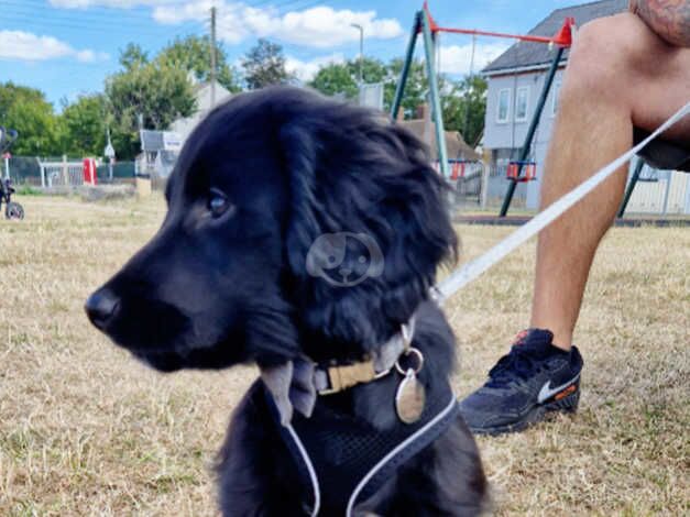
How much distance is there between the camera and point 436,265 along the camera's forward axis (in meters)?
1.22

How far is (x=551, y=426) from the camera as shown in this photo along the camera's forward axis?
2129mm

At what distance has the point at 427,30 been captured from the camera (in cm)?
744

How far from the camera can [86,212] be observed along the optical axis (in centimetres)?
1158

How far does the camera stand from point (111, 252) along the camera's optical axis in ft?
18.4

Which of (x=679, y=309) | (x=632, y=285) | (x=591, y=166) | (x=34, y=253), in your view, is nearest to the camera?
(x=591, y=166)

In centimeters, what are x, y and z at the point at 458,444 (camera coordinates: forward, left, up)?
(133, -24, -39)

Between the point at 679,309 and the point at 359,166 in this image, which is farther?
the point at 679,309

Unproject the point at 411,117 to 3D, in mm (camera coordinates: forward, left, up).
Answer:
(43535, -4478, 9588)

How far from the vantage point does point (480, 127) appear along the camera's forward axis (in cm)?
4273

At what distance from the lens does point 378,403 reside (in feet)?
3.98

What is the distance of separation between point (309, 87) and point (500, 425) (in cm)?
124

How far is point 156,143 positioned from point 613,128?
34922 mm

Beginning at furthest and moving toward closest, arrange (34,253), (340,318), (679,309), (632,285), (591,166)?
(34,253) → (632,285) → (679,309) → (591,166) → (340,318)

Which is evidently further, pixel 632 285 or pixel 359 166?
pixel 632 285

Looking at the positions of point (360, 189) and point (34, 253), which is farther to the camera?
point (34, 253)

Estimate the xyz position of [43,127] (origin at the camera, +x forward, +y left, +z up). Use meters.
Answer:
(45.89, 21.56, 9.40)

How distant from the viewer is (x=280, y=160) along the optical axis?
1220 mm

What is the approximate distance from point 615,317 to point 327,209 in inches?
108

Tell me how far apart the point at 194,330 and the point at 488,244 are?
5378 mm

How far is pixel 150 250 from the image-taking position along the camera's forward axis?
1201 mm

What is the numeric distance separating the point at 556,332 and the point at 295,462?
1.34 metres

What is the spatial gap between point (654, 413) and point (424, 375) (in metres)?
1.32
